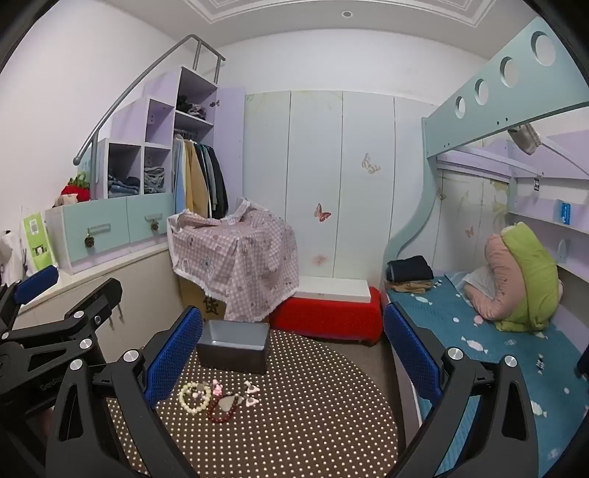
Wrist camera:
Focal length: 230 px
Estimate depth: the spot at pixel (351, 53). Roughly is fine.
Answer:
1.3 metres, roughly.
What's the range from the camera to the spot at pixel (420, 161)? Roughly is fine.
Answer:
1.4 metres from the camera.
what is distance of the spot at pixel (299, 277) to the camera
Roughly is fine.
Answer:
The spot at pixel (299, 277) sits about 1.8 metres away.
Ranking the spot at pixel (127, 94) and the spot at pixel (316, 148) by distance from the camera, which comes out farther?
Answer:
I'd go with the spot at pixel (316, 148).
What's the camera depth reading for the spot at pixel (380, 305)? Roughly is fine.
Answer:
It's roughly 1.5 metres from the lens.
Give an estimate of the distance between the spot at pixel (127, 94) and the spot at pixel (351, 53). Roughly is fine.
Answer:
I get 1.7 metres.
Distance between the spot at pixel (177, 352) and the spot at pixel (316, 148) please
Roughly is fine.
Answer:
Somewhere around 1.7 metres.
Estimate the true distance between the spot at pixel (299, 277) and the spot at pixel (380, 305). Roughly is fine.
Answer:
Approximately 0.7 metres.
